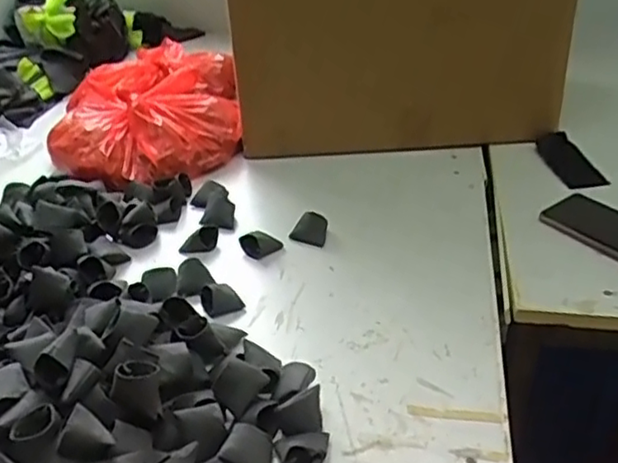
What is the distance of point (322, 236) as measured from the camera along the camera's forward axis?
0.759 meters

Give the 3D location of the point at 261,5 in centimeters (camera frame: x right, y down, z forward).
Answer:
(-7.6, -36.6, 106.0)

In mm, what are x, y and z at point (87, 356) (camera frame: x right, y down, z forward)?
(-181, 103, 538)

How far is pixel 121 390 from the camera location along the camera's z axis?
0.501 meters

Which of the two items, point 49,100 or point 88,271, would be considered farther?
point 49,100

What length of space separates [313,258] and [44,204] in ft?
1.033

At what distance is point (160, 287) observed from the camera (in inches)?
27.21

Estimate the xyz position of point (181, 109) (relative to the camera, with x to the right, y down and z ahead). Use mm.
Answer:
(-184, -177, 945)

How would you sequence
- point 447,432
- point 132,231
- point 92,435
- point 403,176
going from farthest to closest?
point 403,176, point 132,231, point 447,432, point 92,435

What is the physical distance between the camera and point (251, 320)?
66.1cm

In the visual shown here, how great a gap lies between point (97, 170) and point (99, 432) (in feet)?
1.574

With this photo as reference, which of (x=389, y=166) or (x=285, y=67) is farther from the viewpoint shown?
(x=285, y=67)

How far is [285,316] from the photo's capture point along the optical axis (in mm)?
660

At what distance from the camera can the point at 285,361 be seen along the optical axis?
0.600 m

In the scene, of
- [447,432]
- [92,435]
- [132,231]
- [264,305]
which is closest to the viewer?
[92,435]

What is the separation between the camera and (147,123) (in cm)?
89.5

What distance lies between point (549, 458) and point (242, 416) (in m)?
0.567

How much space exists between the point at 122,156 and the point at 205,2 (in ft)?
1.915

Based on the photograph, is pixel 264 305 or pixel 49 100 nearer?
pixel 264 305

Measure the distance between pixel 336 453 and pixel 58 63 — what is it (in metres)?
0.959

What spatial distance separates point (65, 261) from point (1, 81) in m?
0.536

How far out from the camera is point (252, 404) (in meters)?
0.541

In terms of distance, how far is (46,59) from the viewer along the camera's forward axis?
3.952ft
